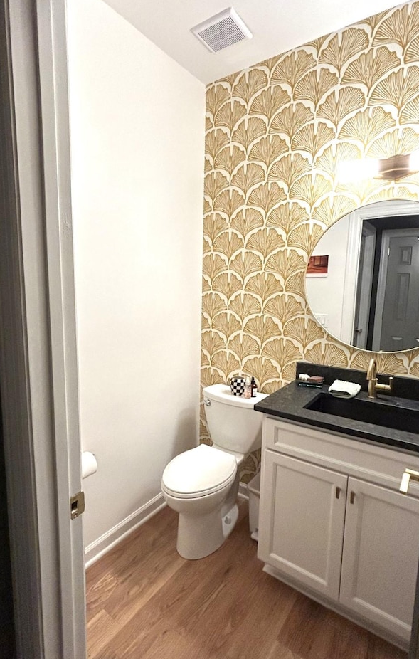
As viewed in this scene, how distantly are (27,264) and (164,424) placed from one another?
1.73 m

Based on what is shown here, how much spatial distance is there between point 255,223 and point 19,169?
167 centimetres

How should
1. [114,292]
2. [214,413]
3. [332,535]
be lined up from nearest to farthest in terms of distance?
[332,535] < [114,292] < [214,413]

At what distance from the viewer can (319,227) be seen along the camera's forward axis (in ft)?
6.36

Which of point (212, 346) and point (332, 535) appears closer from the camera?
point (332, 535)

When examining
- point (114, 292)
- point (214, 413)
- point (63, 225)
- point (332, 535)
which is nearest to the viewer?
point (63, 225)

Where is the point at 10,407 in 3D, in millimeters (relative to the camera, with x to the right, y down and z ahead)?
(-427, 167, 756)

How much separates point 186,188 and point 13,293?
5.67ft

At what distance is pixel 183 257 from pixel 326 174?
0.95m

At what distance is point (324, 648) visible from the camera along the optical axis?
1417 mm

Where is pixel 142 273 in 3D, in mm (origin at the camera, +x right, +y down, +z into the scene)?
(-375, -314, 1970)

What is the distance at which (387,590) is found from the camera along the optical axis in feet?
4.54

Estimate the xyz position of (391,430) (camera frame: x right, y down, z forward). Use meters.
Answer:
(0.71, 0.40, 1.38)

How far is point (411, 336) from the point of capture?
1.72 metres

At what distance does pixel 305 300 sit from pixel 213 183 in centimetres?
100

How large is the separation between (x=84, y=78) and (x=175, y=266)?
40.2 inches

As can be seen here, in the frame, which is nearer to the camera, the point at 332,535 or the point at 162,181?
the point at 332,535

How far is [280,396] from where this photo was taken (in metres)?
1.79

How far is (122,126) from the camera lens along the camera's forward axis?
68.7 inches

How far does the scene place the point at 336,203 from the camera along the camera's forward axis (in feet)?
6.12

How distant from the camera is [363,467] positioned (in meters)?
1.41

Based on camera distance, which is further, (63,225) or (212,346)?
(212,346)

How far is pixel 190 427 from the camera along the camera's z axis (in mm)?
2495
